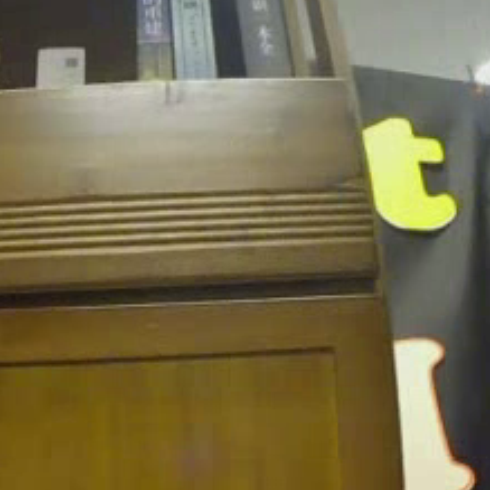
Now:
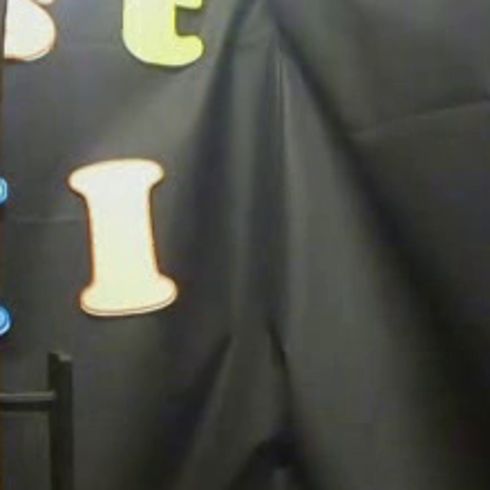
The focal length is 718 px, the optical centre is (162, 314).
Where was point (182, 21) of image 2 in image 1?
[428, 178]
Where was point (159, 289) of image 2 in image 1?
[456, 476]
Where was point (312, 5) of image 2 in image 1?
out of view
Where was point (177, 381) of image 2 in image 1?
out of view
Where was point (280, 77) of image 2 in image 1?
out of view
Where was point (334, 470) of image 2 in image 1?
out of view
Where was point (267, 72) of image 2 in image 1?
out of view
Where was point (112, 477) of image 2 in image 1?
out of view
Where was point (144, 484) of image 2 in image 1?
out of view
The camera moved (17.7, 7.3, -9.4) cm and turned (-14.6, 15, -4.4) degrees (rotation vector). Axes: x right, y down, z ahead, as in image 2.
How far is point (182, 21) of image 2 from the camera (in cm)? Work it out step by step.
Match in image 1: (428, 178)
Lens distortion: too large to triangulate
Estimated depth: about 143.3 cm
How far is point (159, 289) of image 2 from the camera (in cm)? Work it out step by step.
Match in image 1: (456, 476)
Lens distortion: too large to triangulate
Estimated depth: about 139.8 cm
